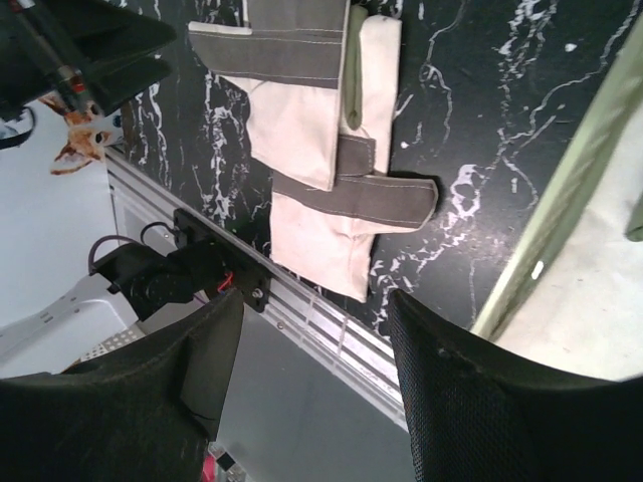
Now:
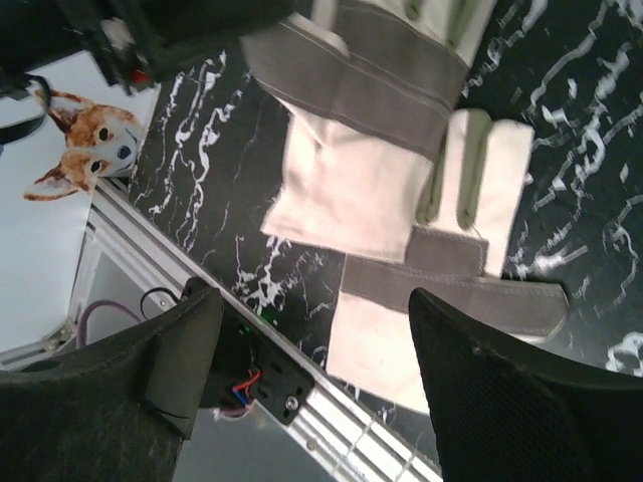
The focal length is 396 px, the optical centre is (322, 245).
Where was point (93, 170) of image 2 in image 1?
[98, 141]
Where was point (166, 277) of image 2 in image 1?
[162, 213]
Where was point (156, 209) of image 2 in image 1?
[142, 160]
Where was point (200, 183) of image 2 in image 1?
[160, 129]
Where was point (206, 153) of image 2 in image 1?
[156, 102]
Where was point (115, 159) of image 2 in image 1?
[112, 128]
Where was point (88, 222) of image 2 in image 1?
[110, 185]
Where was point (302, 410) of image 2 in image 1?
[269, 298]
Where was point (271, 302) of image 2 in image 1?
[227, 214]
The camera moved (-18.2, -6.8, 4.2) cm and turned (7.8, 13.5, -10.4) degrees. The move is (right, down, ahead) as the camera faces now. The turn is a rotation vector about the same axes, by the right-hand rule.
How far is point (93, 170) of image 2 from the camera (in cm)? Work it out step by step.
In image 1: (98, 141)
Lens distortion: small
Corrected for the turn = (98, 141) rotated by (-7.8, -13.5, 10.4) degrees = (-12, 131)
Disparity in x = -12 − 93 = -105 px
Pixels from centre = -12 − 322 = -334 px
Depth = (focal length × move right − pixels from centre × move ahead) ÷ disparity = (396 × (-18.2) − (-334) × 4.2) ÷ (-105) = (-7207.2 − (-1402.8)) ÷ (-105) = -5804.4 ÷ (-105) = 55.3 cm
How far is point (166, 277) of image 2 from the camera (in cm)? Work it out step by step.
In image 1: (162, 213)
Lens distortion: small
Corrected for the turn = (162, 213) rotated by (-7.8, -13.5, 10.4) degrees = (47, 225)
Disparity in x = 47 − 166 = -119 px
Pixels from centre = 47 − 322 = -275 px
Depth = (focal length × move right − pixels from centre × move ahead) ÷ disparity = (396 × (-18.2) − (-275) × 4.2) ÷ (-119) = (-7207.2 − (-1155)) ÷ (-119) = -6052.2 ÷ (-119) = 50.9 cm
